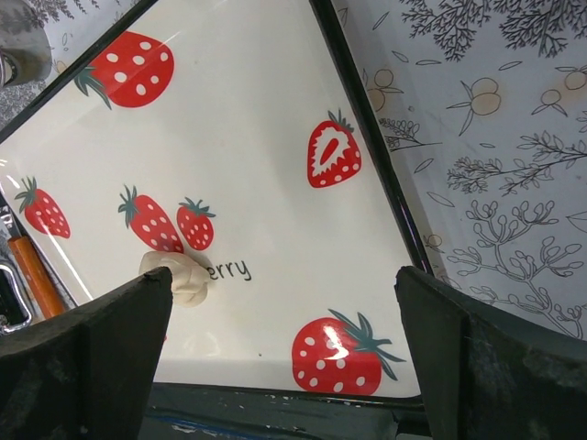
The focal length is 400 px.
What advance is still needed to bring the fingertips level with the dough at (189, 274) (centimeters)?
~6.8 centimeters.

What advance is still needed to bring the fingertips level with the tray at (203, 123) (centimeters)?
~11.2 centimeters.

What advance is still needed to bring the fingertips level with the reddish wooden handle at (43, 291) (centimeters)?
~13.7 centimeters.

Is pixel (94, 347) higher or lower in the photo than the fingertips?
Lower.

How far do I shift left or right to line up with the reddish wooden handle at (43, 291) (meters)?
Left: 0.263 meters.

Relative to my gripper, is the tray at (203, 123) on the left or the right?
Left.

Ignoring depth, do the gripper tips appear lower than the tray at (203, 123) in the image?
Yes.

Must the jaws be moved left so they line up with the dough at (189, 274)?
Yes.

